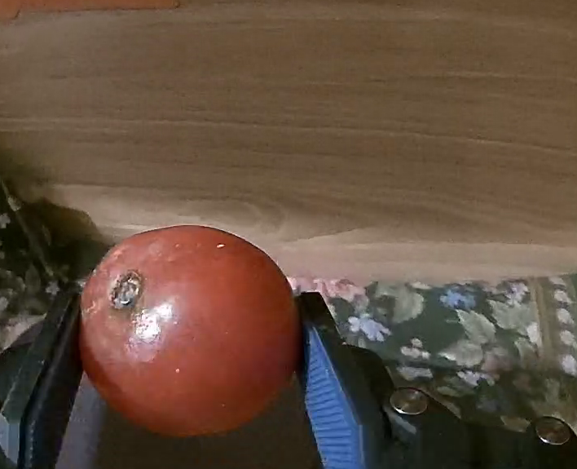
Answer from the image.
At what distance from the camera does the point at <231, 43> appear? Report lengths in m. 0.289 m
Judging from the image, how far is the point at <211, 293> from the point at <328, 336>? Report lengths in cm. 2.6 cm
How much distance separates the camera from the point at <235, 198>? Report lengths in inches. 13.8 in
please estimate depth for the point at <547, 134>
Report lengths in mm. 298 mm
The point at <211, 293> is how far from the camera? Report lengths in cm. 9.4 cm
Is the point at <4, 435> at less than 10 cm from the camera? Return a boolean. True
